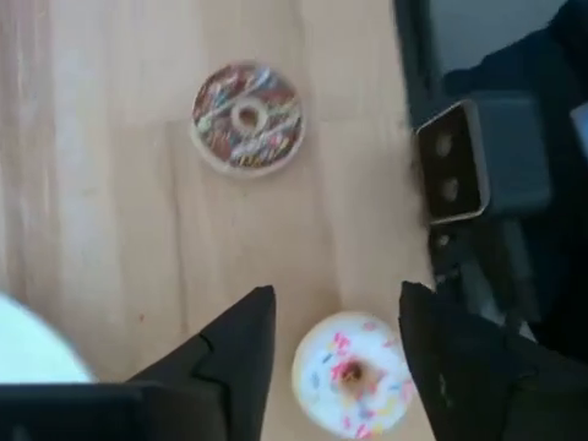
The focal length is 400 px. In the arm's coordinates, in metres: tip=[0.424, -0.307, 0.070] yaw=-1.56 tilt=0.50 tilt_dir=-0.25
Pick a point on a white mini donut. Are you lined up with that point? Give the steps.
White mini donut: pixel (352, 385)
Spot straight below the gripper: (298, 287)
Gap right in the image ≈ 0.020 m
Gap up in the image ≈ -0.040 m
Image right, in the arm's axes = (cos(yaw), sin(yaw)) = (cos(-1.56), sin(-1.56)) = (0.011, -1.000)
Image up, in the arm's axes = (-sin(yaw), cos(yaw)) = (1.000, 0.011)
Move = gap right * image right + gap up * image up = 0.020 * (0.011, -1.000) + (-0.040) * (1.000, 0.011) = (-0.040, -0.020) m
New position = tip + move = (0.424, -0.307) + (-0.040, -0.020) = (0.384, -0.327) m
Length of the move = sqrt((-0.040)^2 + (-0.020)^2) = 0.045 m
Lined up (within 0.02 m)? 0.045 >= 0.02, so no
